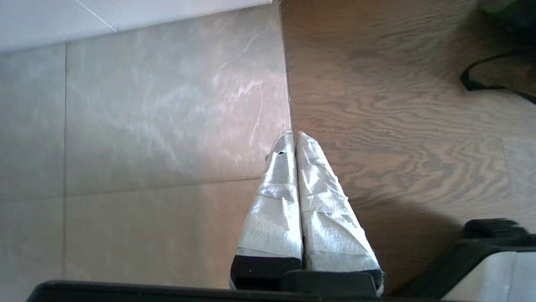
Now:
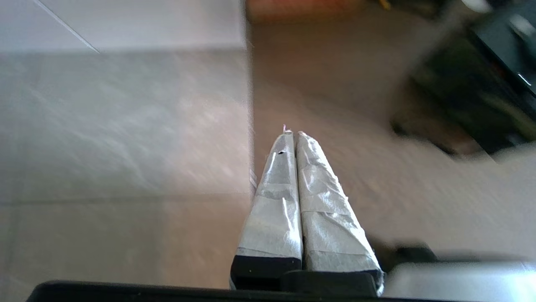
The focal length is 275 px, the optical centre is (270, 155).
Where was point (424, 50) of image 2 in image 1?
out of view
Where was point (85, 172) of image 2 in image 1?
[122, 159]
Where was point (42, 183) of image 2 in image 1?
[84, 173]
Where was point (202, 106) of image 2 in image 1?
[234, 79]
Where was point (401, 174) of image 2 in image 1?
[476, 138]
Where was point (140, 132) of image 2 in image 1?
[171, 114]
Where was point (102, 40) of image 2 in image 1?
[122, 16]
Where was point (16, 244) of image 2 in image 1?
[69, 233]
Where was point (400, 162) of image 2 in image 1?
[475, 123]
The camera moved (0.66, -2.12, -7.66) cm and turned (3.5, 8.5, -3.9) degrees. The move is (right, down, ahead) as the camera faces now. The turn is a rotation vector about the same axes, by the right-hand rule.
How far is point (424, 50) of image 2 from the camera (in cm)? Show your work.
In image 1: out of view, so can't triangulate
Depth ≈ 76.9 cm
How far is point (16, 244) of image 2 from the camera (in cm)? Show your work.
In image 1: (69, 233)
Lens distortion: small
Corrected for the turn = (69, 233) rotated by (-3.5, -8.5, 3.9) degrees = (-14, 246)
Disparity in x = -14 - 16 = -30 px
Pixels from centre = -14 - 270 = -284 px
Depth = (focal length × move right - pixels from centre × move ahead) / disparity = (275 × 0.66 - (-284) × (-7.66)) / (-30) = (181.5 - 2175.44) / (-30) = -1993.94 / (-30) = 66.5 cm
